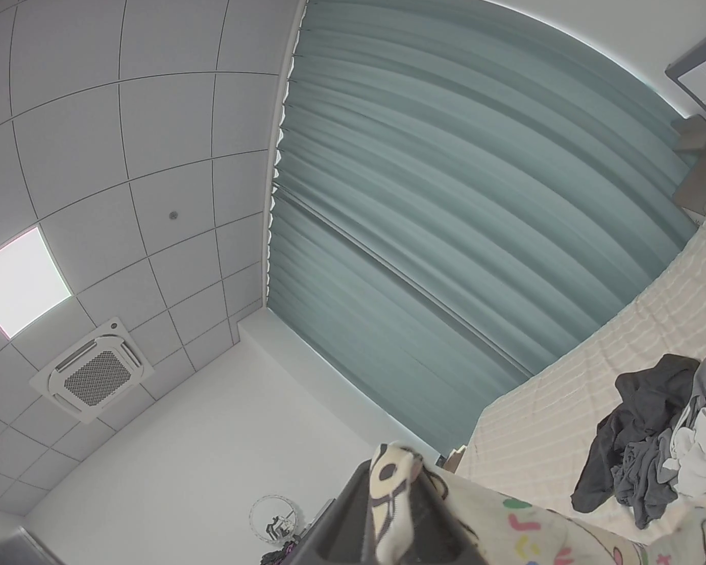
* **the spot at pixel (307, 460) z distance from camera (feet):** 8.0
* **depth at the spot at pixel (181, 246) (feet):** 6.6
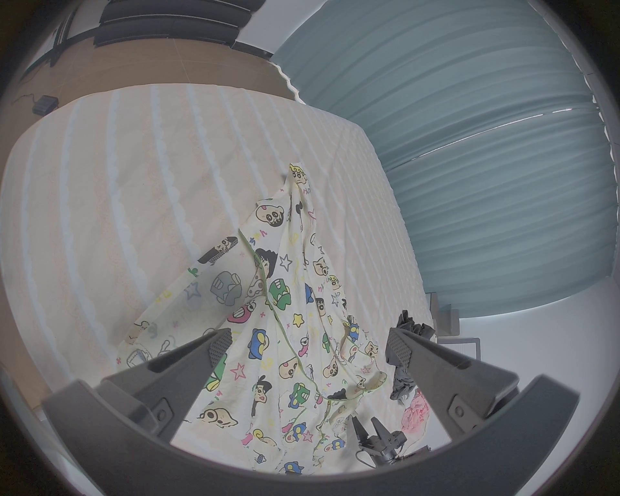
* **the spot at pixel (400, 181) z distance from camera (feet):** 3.8
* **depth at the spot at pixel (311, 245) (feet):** 1.1
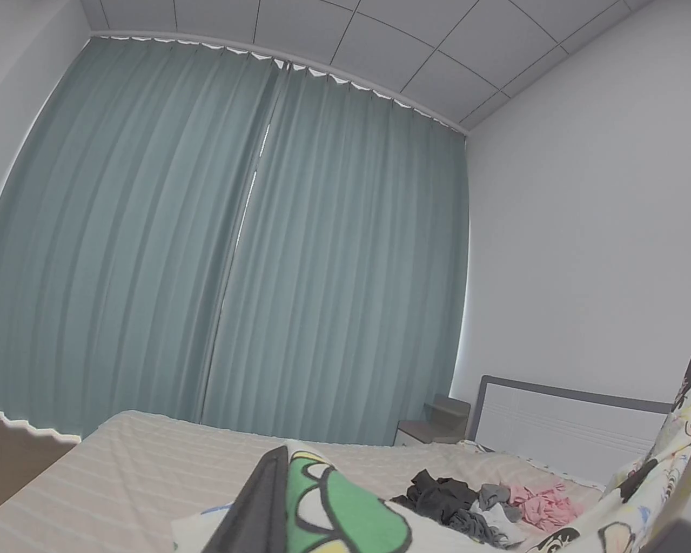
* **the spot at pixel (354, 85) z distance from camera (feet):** 6.8
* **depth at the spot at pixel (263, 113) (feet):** 5.6
